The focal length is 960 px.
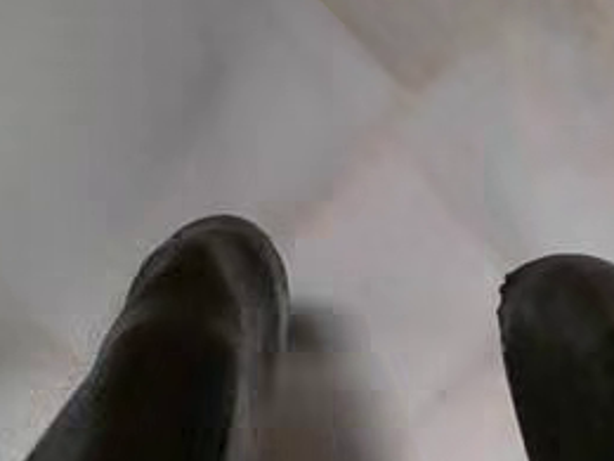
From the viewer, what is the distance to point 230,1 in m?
0.63

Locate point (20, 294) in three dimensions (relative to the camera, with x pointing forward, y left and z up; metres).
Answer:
(0.635, 0.191, -0.043)

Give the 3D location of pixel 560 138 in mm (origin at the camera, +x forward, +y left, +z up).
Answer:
(633, -169, 61)

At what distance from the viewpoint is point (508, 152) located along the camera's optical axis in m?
0.63

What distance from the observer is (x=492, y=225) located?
63.6cm

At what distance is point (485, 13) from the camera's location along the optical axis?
627mm

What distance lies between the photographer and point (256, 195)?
634mm

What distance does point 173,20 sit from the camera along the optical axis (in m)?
0.63

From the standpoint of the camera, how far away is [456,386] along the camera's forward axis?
637 millimetres

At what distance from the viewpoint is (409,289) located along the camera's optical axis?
2.090ft

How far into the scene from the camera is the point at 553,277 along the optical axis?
0.304 feet

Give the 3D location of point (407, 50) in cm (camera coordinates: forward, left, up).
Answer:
(62.9, -6.6, 11.8)

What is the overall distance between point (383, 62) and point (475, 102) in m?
0.07
